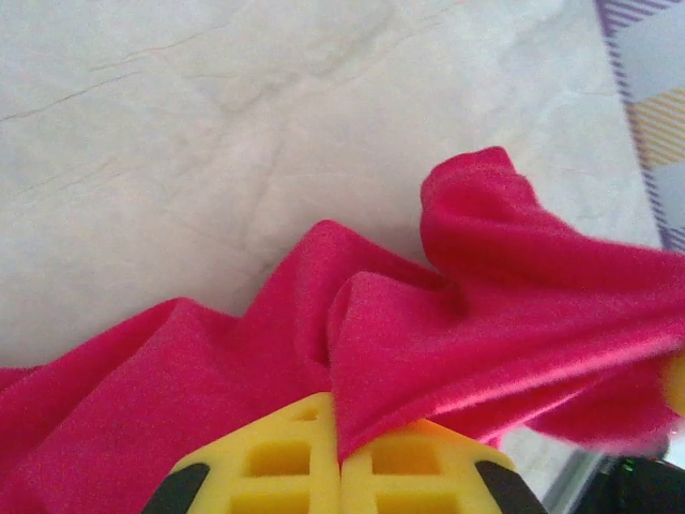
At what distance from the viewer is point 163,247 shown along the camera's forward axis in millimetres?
194

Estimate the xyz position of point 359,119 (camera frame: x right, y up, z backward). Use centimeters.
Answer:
(1.4, 8.7, -26.3)

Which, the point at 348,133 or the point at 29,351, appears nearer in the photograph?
the point at 29,351

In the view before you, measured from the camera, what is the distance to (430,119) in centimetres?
29.9

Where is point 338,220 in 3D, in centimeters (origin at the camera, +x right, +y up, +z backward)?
(0.1, 2.3, -24.9)

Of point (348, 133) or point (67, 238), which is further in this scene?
point (348, 133)

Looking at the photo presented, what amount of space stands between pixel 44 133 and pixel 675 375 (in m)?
0.223

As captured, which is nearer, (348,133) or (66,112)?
(66,112)

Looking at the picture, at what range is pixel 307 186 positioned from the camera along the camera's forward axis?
23.9 cm

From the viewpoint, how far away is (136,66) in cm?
19.3

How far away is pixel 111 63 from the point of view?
187 millimetres

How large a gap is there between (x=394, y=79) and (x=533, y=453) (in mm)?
309

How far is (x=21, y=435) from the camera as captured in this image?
14.7cm

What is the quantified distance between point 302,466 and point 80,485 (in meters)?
0.115

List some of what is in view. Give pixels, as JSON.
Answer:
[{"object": "red fabric", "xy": [428, 353]}]

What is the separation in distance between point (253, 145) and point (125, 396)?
134 mm

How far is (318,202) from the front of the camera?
242 millimetres

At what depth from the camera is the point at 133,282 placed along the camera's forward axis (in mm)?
186
